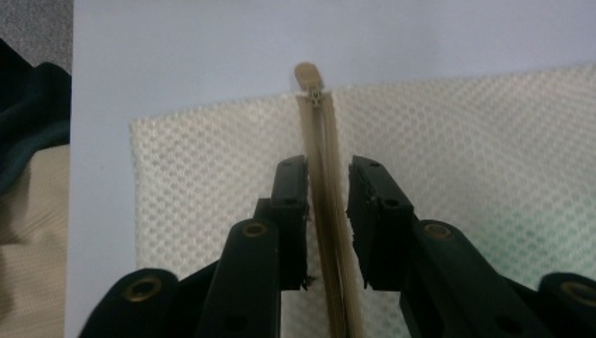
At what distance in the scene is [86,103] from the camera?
0.473ft

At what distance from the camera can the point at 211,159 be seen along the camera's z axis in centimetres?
13.7

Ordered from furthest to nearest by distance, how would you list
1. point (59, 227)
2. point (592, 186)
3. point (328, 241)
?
point (59, 227)
point (592, 186)
point (328, 241)

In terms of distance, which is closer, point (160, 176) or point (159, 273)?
point (159, 273)

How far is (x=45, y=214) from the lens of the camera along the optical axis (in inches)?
7.67

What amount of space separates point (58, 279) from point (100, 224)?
3.85 inches

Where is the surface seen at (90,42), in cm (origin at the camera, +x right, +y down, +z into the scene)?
(-10.3, -6.2, 15.1)

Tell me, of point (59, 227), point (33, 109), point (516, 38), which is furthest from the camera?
point (33, 109)

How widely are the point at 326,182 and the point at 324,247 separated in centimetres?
2.5

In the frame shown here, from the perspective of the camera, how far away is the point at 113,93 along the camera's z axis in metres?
0.145

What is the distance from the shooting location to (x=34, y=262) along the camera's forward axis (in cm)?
19.0

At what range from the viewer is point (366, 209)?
81mm

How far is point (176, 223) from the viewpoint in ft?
0.432

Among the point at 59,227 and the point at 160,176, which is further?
the point at 59,227

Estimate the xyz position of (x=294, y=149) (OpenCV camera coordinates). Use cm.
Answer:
(-0.1, -0.8, 13.8)

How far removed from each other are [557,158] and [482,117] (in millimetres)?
36

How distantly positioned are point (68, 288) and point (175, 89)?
0.098 metres

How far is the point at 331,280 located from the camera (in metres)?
0.109

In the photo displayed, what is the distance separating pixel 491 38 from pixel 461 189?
0.082m

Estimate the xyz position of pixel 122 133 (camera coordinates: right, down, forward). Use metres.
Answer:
(-0.081, -0.016, 0.141)

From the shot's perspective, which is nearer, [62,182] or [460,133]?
[460,133]

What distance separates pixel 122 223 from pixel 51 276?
0.350 feet

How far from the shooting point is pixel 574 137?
13.8cm
